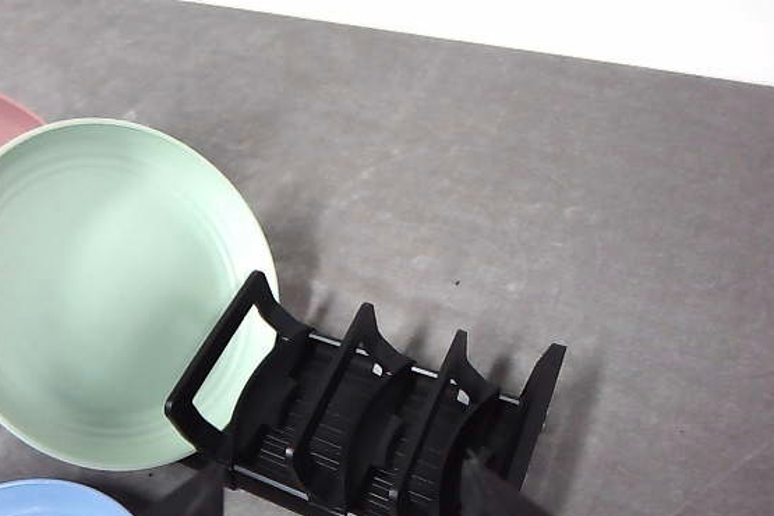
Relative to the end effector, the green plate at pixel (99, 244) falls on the left.
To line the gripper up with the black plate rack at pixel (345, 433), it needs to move 0.3 centimeters to the right.
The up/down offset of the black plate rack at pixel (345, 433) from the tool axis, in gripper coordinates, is 12.4 centimeters down.
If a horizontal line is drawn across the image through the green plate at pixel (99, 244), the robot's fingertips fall below it.
